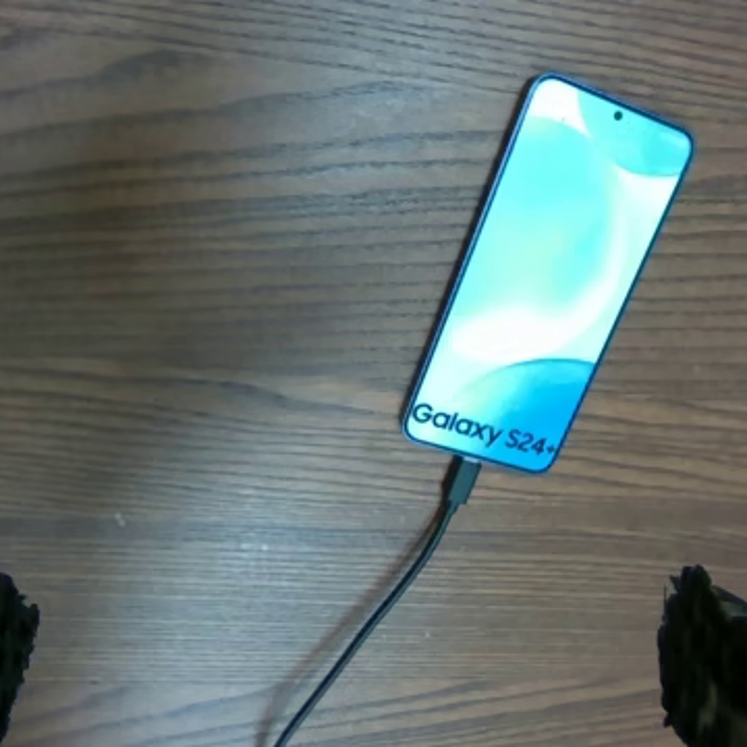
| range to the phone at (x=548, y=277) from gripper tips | 22 cm |
